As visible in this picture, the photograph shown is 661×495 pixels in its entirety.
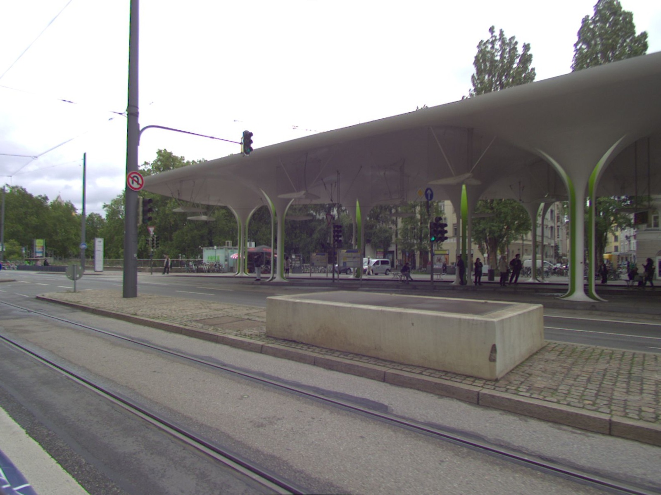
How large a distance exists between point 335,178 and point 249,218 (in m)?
12.2

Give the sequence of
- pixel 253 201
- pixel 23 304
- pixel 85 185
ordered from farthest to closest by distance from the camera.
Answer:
pixel 85 185 > pixel 253 201 > pixel 23 304

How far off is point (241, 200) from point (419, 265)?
101 feet

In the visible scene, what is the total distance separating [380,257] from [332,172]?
3645 centimetres

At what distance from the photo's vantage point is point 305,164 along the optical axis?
2295 cm

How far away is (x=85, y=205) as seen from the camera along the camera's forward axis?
134 ft

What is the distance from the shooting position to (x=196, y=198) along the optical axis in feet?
109

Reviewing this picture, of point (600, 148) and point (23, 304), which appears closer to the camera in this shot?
point (23, 304)

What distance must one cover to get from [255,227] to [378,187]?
50.8 meters

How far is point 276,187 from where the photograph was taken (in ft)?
80.7

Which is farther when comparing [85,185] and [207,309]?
[85,185]

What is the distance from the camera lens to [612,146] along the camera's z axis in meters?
14.9

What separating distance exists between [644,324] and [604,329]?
1799mm

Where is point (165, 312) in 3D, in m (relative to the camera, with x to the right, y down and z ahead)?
(-3.91, 1.49, 9.59)

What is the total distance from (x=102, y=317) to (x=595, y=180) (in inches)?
659

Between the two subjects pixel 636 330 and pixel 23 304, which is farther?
pixel 23 304

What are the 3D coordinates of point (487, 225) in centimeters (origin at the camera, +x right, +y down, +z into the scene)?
(1742, -236, 4647)

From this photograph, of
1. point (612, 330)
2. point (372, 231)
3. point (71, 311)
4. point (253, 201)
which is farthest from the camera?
point (372, 231)

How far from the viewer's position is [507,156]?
2106 centimetres

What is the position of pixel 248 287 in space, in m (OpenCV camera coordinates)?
(-4.76, 2.25, 23.73)

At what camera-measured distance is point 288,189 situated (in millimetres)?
24910

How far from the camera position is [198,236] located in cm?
7143

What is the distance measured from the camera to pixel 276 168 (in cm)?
2247
